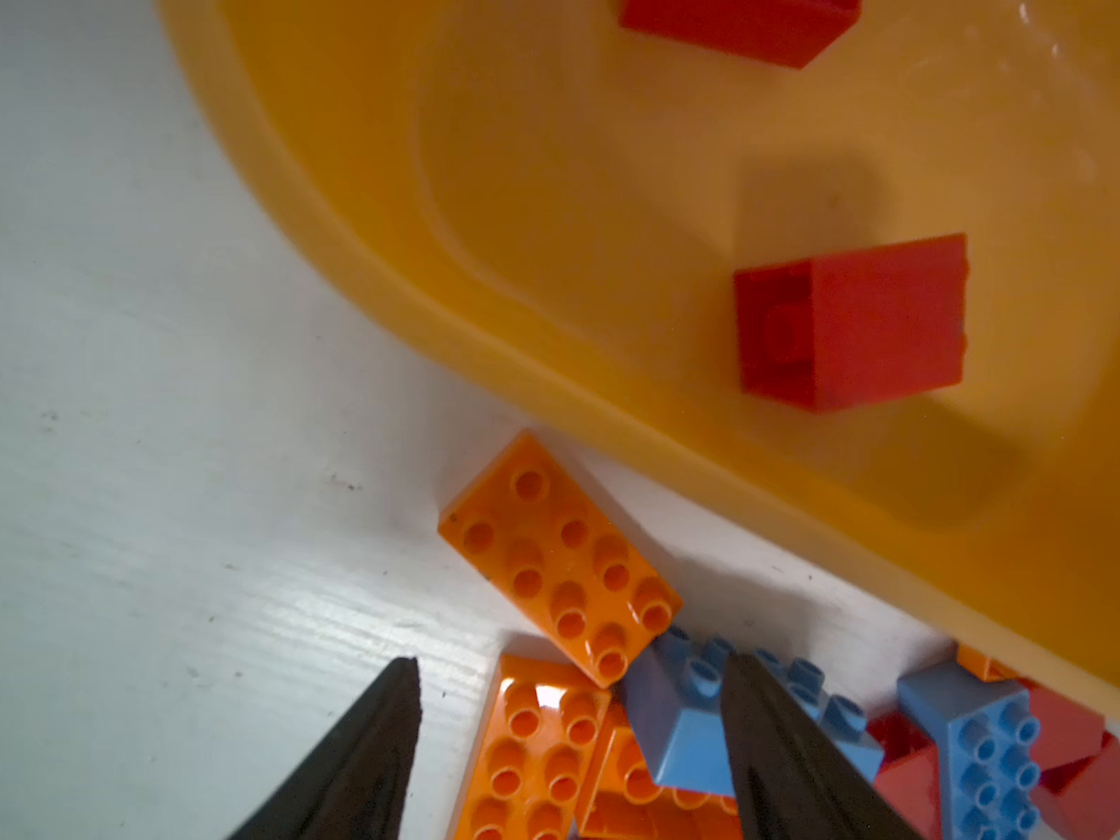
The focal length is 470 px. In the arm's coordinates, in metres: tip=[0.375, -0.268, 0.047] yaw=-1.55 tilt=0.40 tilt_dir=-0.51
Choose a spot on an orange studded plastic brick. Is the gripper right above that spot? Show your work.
Orange studded plastic brick: pixel (537, 742)
Spot straight below the gripper: (548, 611)
Gap right in the image ≈ -0.003 m
Gap up in the image ≈ -0.037 m
Image right, in the arm's axes = (cos(yaw), sin(yaw)) = (cos(-1.55), sin(-1.55)) = (0.021, -1.000)
Image up, in the arm's axes = (-sin(yaw), cos(yaw)) = (1.000, 0.021)
Move = gap right · image right + gap up · image up = -0.003 · (0.021, -1.000) + (-0.037) · (1.000, 0.021) = (-0.037, 0.002) m
Target = tip + move = (0.375, -0.268) + (-0.037, 0.002) = (0.338, -0.266) m
Distance to move = √((-0.037)² + 0.002²) = 0.037 m
Lined up (within 0.02 m)? 0.037 ≥ 0.02, so no
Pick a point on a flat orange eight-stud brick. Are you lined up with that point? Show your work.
Flat orange eight-stud brick: pixel (558, 561)
Spot straight below the gripper: (548, 611)
Gap right in the image ≈ 0.003 m
Gap up in the image ≈ 0.012 m
Image right, in the arm's axes = (cos(yaw), sin(yaw)) = (cos(-1.55), sin(-1.55)) = (0.021, -1.000)
Image up, in the arm's axes = (-sin(yaw), cos(yaw)) = (1.000, 0.021)
Move = gap right · image right + gap up · image up = 0.003 · (0.021, -1.000) + 0.012 · (1.000, 0.021) = (0.012, -0.003) m
Target = tip + move = (0.375, -0.268) + (0.012, -0.003) = (0.387, -0.271) m
Distance to move = √(0.012² + (-0.003)²) = 0.012 m
Lined up (within 0.02 m)? 0.012 < 0.02, so yes
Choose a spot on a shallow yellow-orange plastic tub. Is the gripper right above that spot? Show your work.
Shallow yellow-orange plastic tub: pixel (348, 239)
Spot straight below the gripper: (548, 611)
Gap right in the image ≈ -0.030 m
Gap up in the image ≈ 0.073 m
Image right, in the arm's axes = (cos(yaw), sin(yaw)) = (cos(-1.55), sin(-1.55)) = (0.021, -1.000)
Image up, in the arm's axes = (-sin(yaw), cos(yaw)) = (1.000, 0.021)
Move = gap right · image right + gap up · image up = -0.030 · (0.021, -1.000) + 0.073 · (1.000, 0.021) = (0.072, 0.032) m
Target = tip + move = (0.375, -0.268) + (0.072, 0.032) = (0.447, -0.236) m
Distance to move = √(0.072² + 0.032²) = 0.079 m
Lined up (within 0.02 m)? 0.079 ≥ 0.02, so no
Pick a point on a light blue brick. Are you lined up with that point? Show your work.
Light blue brick: pixel (682, 736)
Spot straight below the gripper: (548, 611)
Gap right in the image ≈ 0.030 m
Gap up in the image ≈ -0.024 m
Image right, in the arm's axes = (cos(yaw), sin(yaw)) = (cos(-1.55), sin(-1.55)) = (0.021, -1.000)
Image up, in the arm's axes = (-sin(yaw), cos(yaw)) = (1.000, 0.021)
Move = gap right · image right + gap up · image up = 0.030 · (0.021, -1.000) + (-0.024) · (1.000, 0.021) = (-0.023, -0.031) m
Target = tip + move = (0.375, -0.268) + (-0.023, -0.031) = (0.352, -0.299) m
Distance to move = √((-0.023)² + (-0.031)²) = 0.039 m
Lined up (within 0.02 m)? 0.039 ≥ 0.02, so no
